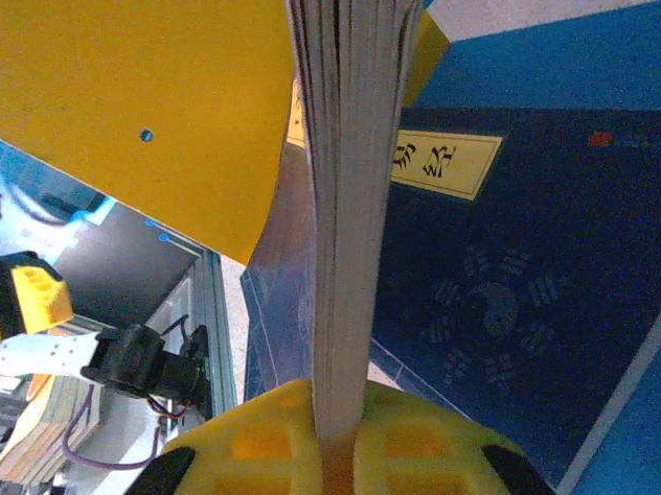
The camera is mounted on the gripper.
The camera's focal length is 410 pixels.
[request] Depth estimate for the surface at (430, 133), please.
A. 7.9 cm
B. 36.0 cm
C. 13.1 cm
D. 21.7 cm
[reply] D. 21.7 cm
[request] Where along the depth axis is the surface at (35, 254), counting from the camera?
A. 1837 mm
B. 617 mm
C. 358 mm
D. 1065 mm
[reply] C. 358 mm
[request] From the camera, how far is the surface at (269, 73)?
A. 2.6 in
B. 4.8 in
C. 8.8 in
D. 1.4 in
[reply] C. 8.8 in
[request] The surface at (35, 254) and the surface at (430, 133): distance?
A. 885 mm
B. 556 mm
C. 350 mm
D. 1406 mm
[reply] C. 350 mm
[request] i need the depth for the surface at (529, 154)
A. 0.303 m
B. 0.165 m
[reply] B. 0.165 m
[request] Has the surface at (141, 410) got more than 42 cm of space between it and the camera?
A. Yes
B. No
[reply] A. Yes
